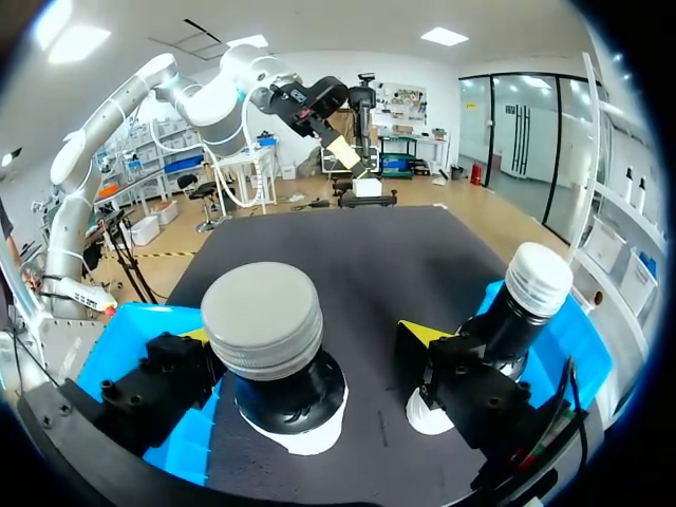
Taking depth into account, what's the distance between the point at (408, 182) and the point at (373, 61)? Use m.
roughly 2.408 m
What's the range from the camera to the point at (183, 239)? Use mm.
The depth is 2085 mm.
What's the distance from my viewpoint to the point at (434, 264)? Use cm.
39.1 cm.
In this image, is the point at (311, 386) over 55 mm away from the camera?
Yes.
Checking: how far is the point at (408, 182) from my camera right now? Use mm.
3416 mm from the camera.
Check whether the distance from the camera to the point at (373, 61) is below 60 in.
No.
